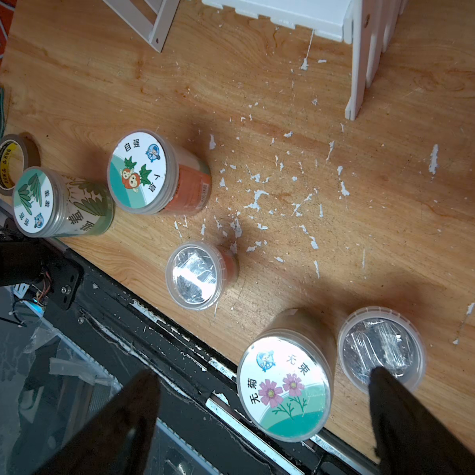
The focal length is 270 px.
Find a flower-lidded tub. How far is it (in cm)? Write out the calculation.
Position in the image: (286, 367)
Endpoints: (238, 369), (333, 379)
Span in pixels = √((333 - 238)² + (379 - 369)²) = 96 px
Physical span ≈ 8.3 cm
Depth = focal length × physical span / span in pixels = 270 × 8.3 / 96 = 23.3 cm
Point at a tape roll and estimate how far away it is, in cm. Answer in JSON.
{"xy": [14, 144], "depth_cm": 46.5}
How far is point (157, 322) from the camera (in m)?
0.38
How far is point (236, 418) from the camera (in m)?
0.34
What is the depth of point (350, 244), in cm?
29.3
